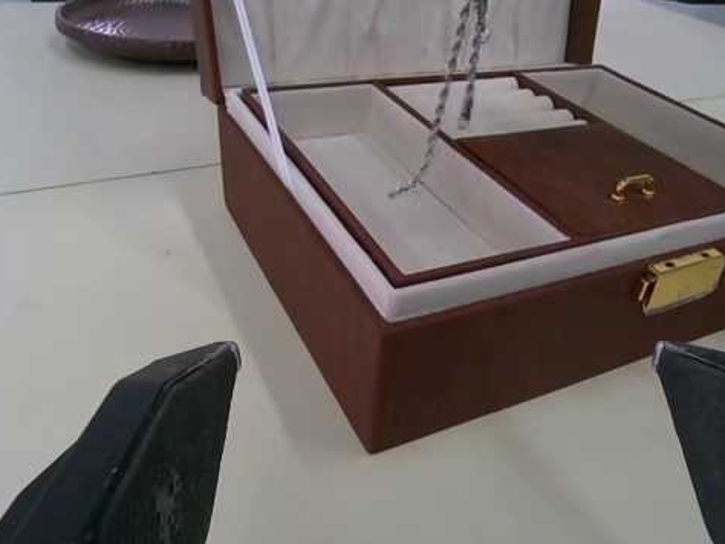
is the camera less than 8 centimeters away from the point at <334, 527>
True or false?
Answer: False.
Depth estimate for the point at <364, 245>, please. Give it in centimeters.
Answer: 17.4 centimeters.
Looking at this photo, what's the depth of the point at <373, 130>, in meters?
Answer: 0.287 meters.
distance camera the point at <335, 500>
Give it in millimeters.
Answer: 172 millimeters.
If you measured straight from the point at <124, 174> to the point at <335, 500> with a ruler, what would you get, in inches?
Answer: 8.9 inches.
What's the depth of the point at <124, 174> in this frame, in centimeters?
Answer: 32.8 centimeters.
